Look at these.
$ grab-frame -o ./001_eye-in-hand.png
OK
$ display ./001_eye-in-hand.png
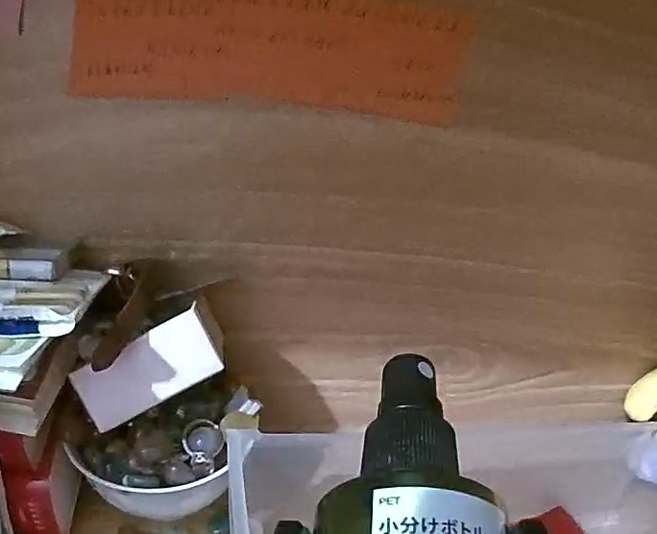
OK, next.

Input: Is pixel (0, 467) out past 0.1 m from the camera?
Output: yes
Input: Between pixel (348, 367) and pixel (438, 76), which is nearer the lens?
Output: pixel (438, 76)
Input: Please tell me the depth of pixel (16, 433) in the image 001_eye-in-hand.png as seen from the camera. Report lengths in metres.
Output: roughly 0.235 m
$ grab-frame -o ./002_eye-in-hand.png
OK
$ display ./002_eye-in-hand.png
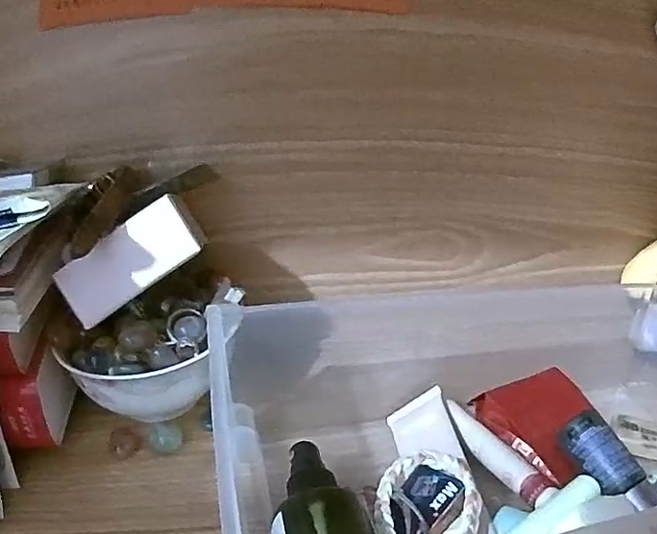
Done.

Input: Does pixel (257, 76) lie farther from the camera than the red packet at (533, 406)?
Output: yes
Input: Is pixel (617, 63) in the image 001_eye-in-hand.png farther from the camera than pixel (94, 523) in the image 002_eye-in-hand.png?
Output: yes
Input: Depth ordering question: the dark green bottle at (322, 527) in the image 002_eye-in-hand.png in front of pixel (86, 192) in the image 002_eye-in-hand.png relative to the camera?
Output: yes
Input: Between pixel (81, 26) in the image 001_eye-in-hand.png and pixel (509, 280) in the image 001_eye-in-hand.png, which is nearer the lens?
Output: pixel (81, 26) in the image 001_eye-in-hand.png
